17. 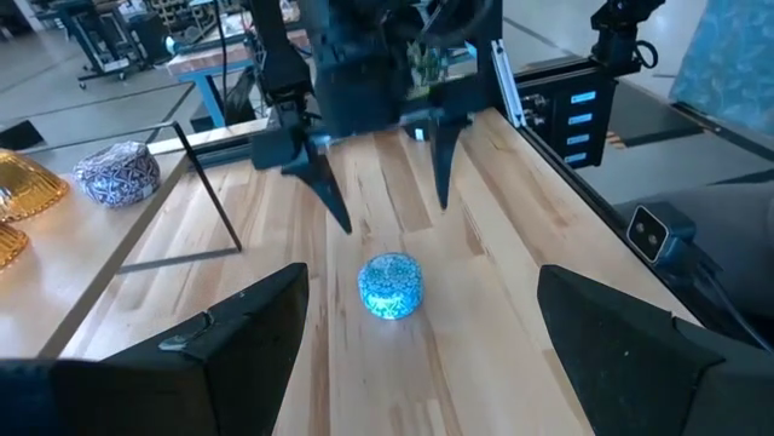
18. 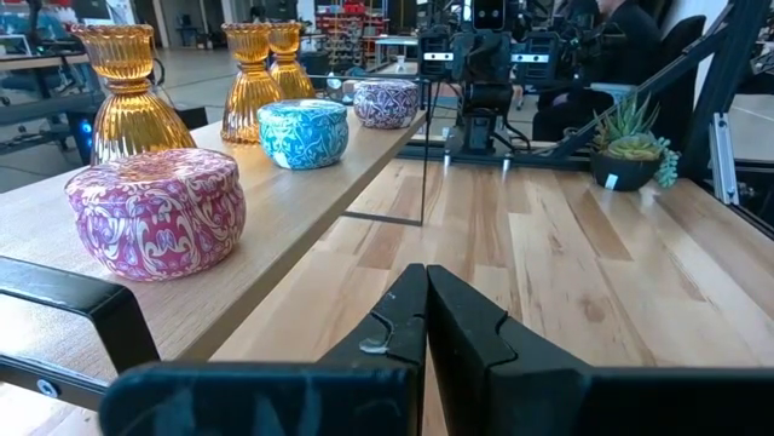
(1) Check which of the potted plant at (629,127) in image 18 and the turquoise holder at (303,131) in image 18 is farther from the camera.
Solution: the potted plant
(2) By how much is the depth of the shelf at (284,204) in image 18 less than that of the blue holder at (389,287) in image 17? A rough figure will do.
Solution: 5 in
